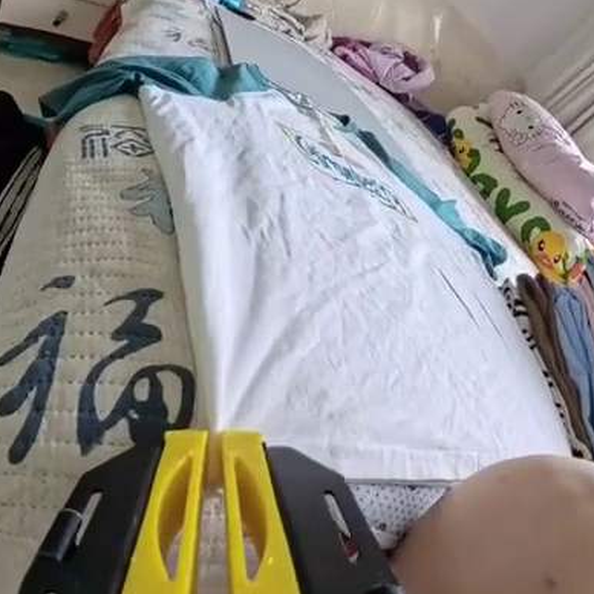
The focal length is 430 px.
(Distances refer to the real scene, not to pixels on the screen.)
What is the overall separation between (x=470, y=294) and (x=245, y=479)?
0.59 m

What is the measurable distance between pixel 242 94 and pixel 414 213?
317 millimetres

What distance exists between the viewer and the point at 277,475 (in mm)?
95

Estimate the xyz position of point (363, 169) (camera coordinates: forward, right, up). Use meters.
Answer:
(0.700, 0.109, 0.207)

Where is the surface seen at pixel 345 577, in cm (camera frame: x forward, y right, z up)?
(6.8, 1.1, -5.0)

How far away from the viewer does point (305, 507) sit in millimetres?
86

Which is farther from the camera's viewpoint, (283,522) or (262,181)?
(262,181)

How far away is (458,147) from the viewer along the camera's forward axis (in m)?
1.96

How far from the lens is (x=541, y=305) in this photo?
2.538 feet

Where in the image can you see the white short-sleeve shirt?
(332, 288)

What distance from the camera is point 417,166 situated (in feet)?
3.65

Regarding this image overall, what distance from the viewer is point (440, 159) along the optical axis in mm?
1568

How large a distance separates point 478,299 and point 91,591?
25.61 inches

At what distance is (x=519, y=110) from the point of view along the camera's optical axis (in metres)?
1.80

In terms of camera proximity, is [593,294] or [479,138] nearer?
[593,294]

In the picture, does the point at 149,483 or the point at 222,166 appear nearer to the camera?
the point at 149,483

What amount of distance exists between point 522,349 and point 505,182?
1327 millimetres

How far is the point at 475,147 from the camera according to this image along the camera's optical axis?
1902 millimetres
